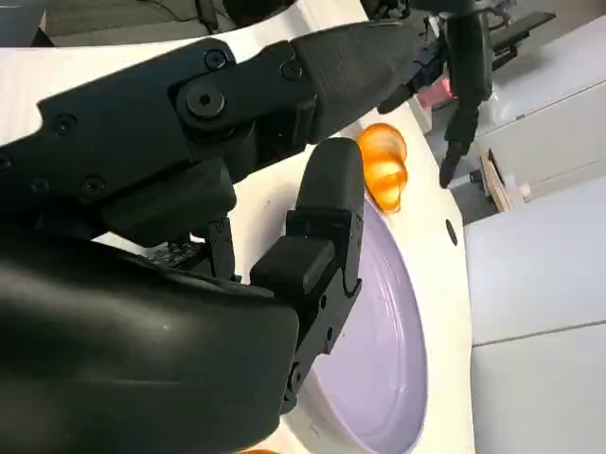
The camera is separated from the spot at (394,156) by 43.2 cm.
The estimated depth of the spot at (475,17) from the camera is 28.9 cm.
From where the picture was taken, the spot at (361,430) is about 24.5 cm away.
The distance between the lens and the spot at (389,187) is 42.7 cm.
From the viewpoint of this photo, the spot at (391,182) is 42.5 cm away.
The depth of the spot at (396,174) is 42.6 cm.
